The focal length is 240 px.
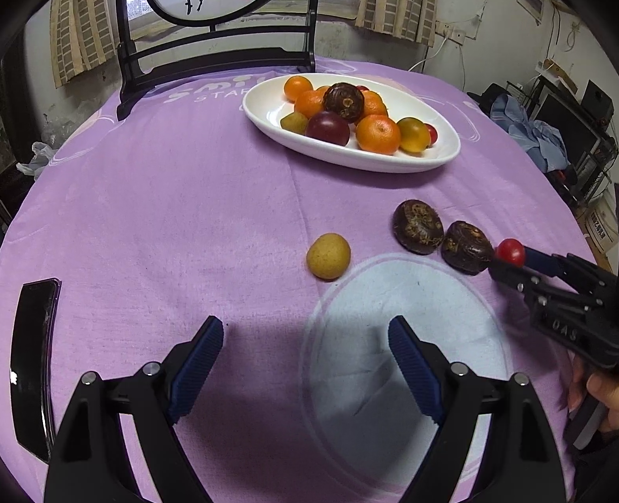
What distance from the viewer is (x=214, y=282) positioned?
0.140m

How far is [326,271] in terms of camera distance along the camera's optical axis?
138mm

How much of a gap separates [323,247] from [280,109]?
0.719 ft

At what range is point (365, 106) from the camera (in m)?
0.212

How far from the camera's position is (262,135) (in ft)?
0.752

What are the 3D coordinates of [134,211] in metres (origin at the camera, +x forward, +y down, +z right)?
(0.164, -0.034, -0.147)

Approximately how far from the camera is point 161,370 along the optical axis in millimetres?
66

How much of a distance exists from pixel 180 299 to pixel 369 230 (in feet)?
0.450

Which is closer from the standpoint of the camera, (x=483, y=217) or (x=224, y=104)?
(x=483, y=217)

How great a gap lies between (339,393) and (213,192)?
0.168m

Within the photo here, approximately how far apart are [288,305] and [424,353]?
0.265 ft

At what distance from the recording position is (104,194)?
0.171 metres

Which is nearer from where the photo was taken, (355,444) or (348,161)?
(355,444)

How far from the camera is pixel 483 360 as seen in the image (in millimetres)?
123

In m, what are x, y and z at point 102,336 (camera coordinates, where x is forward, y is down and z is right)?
(0.108, 0.055, -0.136)

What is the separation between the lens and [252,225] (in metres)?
0.165

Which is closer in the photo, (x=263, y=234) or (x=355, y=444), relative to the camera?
(x=355, y=444)

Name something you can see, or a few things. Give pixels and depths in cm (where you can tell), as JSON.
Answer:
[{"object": "cloth", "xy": [367, 325], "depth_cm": 13.5}, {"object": "black phone-like slab", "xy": [34, 359]}]
